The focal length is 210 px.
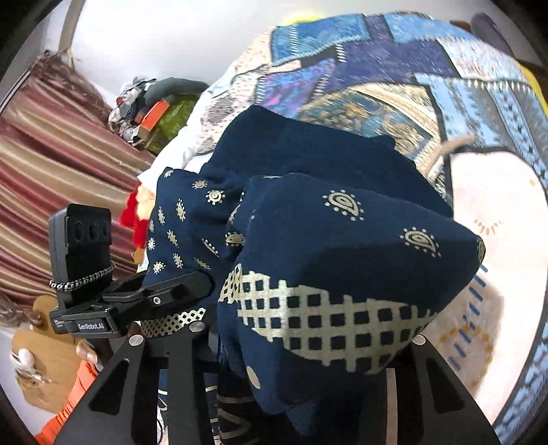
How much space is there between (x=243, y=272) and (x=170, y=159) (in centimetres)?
65.8

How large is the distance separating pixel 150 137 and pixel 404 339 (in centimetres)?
173.1

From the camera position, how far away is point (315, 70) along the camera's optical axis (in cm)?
34.7

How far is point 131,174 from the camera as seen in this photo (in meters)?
1.45

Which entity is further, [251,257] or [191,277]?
[191,277]

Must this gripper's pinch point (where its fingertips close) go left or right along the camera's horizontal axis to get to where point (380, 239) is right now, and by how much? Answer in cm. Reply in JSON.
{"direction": "right", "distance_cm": 3.0}

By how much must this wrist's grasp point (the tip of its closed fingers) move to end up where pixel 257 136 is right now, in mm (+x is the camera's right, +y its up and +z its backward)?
(-15, 106, -14)

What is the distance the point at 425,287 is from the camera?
0.05m

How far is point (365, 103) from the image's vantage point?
170 millimetres

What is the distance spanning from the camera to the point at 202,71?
1.15 metres

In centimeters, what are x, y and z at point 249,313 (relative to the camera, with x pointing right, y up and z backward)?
(-0.8, -2.6, -6.1)

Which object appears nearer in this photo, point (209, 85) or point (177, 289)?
point (177, 289)

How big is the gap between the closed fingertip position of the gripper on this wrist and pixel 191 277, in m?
0.06

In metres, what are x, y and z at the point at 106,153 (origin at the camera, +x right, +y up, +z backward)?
(-1.434, 0.657, -1.256)

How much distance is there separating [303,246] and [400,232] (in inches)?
1.28

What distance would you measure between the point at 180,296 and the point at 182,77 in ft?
5.75

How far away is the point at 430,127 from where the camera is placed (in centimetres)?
12.8

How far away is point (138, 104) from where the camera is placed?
1.07 metres

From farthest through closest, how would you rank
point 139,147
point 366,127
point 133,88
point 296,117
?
point 139,147 > point 133,88 > point 296,117 > point 366,127

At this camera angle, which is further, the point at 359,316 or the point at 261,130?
the point at 261,130

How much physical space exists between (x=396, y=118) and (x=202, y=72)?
5.284 feet

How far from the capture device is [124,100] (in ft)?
3.47

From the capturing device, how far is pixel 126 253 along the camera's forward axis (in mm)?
1477

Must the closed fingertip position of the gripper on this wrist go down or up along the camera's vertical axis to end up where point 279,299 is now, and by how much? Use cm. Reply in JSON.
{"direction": "up", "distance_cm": 1.8}

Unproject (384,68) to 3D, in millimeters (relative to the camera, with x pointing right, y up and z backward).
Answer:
(141, 212, -186)

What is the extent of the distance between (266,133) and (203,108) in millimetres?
616

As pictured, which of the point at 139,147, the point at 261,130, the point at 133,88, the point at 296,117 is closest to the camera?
the point at 261,130
